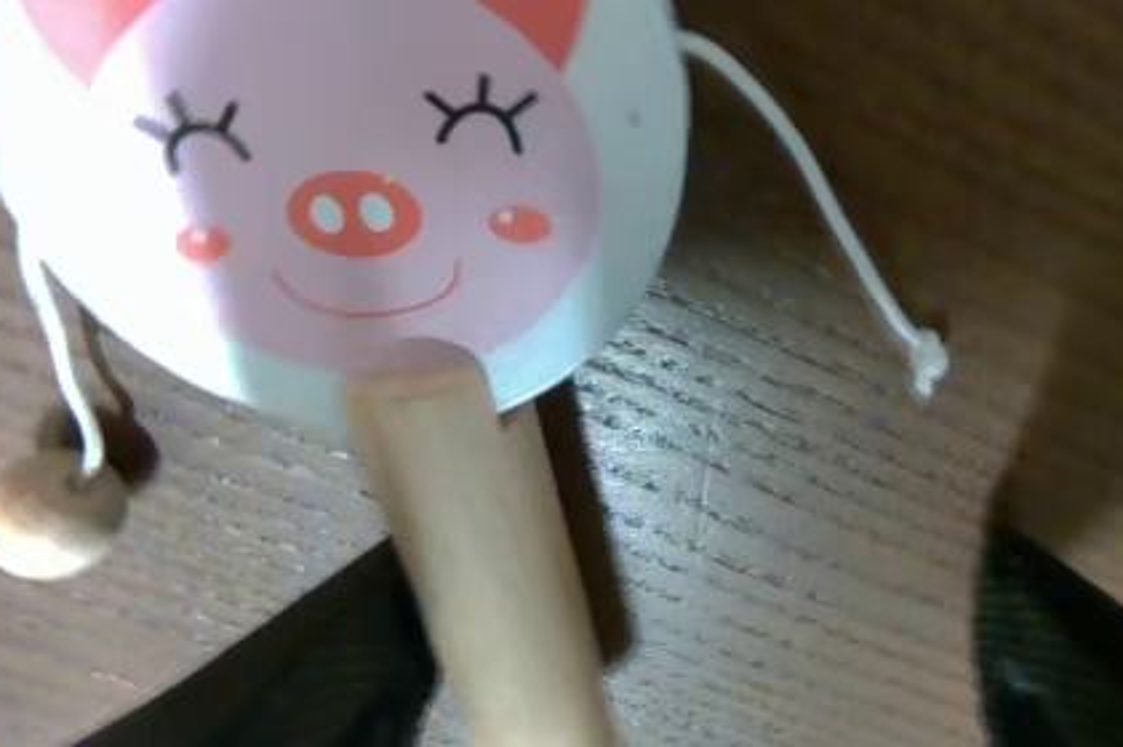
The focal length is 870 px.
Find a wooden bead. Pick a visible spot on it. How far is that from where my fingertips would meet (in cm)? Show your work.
Where the fingertips would meet: pixel (686, 575), depth ≈ 9.5 cm
Wooden bead: pixel (52, 516), depth ≈ 8.1 cm
Ahead = object depth - fingertip depth = 8.1 - 9.5 = -1.4 cm
Right of the fingertips ≈ -6.0 cm
Down from the fingertips ≈ -1.0 cm
Distance = sqrt(ahead^2 + right^2 + down^2) = sqrt((-1.4)^2 + (-6.0)^2 + (-1.0)^2) = 6.2 cm
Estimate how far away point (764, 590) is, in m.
0.098
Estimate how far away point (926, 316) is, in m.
0.080
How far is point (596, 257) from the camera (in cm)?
6.5
